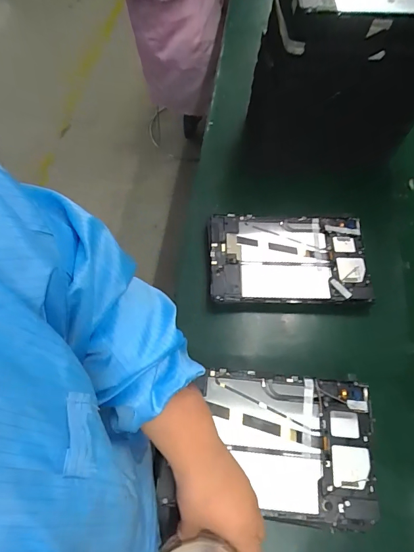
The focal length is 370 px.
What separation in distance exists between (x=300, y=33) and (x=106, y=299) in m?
0.392

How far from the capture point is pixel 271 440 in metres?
0.423

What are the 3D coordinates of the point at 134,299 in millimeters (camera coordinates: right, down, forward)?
(-62, 20, 320)

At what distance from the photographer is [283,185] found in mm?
735

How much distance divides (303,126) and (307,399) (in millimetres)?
414

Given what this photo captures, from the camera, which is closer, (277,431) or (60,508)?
(60,508)

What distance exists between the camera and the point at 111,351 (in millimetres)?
286

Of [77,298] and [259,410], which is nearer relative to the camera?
[77,298]

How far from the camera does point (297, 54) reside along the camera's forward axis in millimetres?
468

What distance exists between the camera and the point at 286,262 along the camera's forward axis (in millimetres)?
556

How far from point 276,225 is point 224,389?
27.2 cm

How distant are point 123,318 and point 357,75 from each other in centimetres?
46.1

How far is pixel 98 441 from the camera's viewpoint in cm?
20.5

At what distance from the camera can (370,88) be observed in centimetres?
52.7

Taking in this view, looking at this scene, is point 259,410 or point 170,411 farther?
point 259,410

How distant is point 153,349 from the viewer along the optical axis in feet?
0.981

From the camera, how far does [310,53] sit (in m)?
0.484

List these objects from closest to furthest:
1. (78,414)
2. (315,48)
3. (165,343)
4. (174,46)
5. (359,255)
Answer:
1. (78,414)
2. (165,343)
3. (315,48)
4. (359,255)
5. (174,46)

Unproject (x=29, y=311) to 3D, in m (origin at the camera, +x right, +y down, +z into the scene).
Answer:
(-0.090, 0.018, 0.189)

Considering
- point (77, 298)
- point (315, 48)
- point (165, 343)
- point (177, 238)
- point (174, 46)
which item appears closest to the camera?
point (77, 298)

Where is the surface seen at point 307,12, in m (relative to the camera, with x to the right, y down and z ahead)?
(0.117, -0.309, 0.437)

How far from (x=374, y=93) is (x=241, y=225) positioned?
26.5 centimetres
